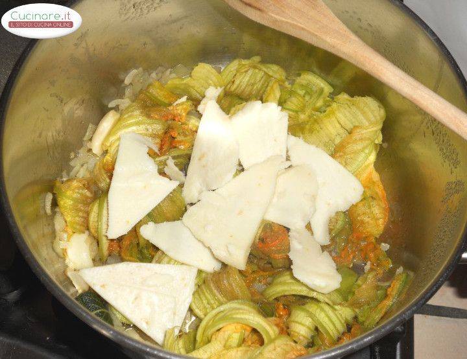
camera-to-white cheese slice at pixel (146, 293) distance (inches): 13.5
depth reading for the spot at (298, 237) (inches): 14.3
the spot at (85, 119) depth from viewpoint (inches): 15.8
